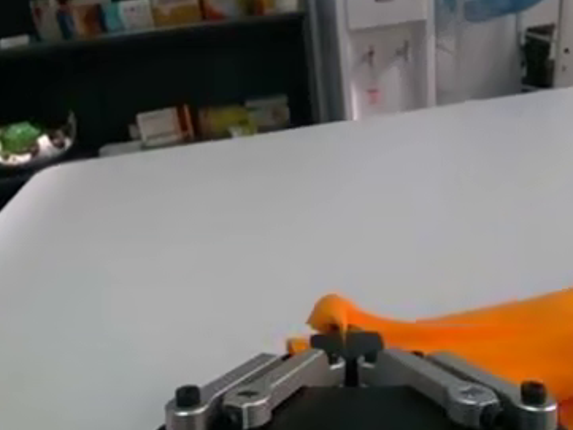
measured depth of the surface at column 24, row 64 (centimetres) ... 181
depth order the surface at column 561, row 273 vs the surface at column 438, row 119 - farther ... surface at column 438, row 119
distance from camera to the surface at column 213, row 302 (centimetres) ... 36
the surface at column 216, row 15–the surface at column 438, row 119 distance (centimetres) ... 127
the surface at column 181, row 83 z distance from camera (centimetres) ... 187
